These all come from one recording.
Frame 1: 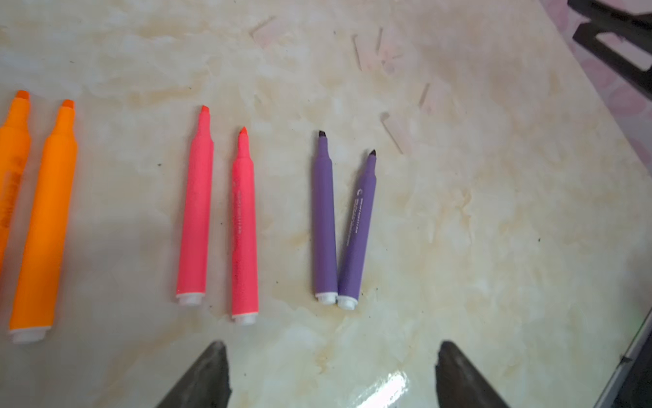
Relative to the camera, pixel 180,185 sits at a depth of 21.5 cm.
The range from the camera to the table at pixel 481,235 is 31.6 cm.
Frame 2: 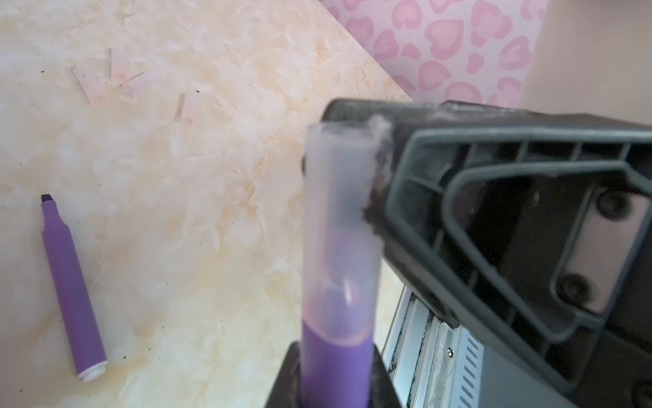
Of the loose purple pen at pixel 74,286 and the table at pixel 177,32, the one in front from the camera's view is the loose purple pen.
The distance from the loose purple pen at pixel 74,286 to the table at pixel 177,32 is 29.1 cm.
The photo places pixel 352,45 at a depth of 60.6 cm.
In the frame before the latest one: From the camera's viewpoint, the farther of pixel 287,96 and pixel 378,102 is pixel 378,102.
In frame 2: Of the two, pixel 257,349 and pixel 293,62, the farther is pixel 293,62.
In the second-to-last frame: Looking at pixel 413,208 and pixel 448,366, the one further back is pixel 413,208.
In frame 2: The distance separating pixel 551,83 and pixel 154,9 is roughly 43.1 cm.
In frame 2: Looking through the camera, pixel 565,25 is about 10.2 cm away.
